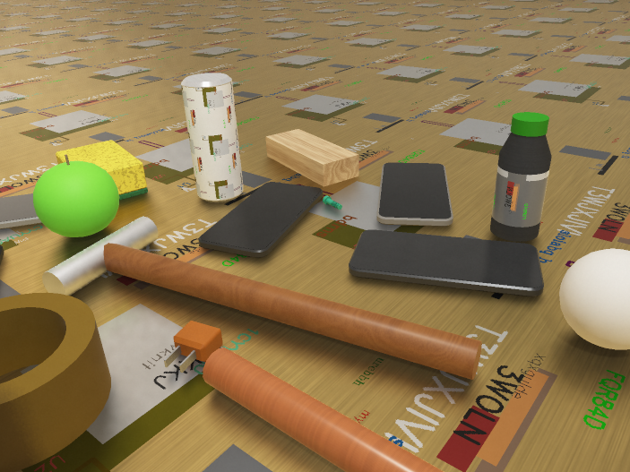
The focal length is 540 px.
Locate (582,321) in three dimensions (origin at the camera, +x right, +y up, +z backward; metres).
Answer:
(0.173, -0.055, -0.354)

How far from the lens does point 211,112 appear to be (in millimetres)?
557

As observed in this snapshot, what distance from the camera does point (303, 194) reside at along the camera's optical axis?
1.967 feet

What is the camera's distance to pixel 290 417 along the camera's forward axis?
30.3cm

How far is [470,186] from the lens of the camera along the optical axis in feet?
2.04

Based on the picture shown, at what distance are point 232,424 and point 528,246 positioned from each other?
0.990 ft

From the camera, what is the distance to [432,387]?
0.35 m

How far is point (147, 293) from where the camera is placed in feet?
1.49

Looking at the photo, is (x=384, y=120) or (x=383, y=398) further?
(x=384, y=120)

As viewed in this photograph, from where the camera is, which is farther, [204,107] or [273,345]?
[204,107]

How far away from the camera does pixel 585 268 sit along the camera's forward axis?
0.36 metres

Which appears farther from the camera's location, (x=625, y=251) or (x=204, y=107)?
(x=204, y=107)

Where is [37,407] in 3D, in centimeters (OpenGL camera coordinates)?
(-15.0, -9.3, -29.5)

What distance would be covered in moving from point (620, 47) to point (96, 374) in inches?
56.07

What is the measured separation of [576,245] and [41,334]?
44.5 cm

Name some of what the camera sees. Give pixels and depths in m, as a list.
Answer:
- bottle [522, 179]: 0.479 m
- can [213, 136]: 0.569 m
- phone [261, 219]: 0.549 m
- block [313, 157]: 0.647 m

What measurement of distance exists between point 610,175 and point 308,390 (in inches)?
18.99

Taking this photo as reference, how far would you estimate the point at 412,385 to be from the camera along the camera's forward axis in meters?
0.35
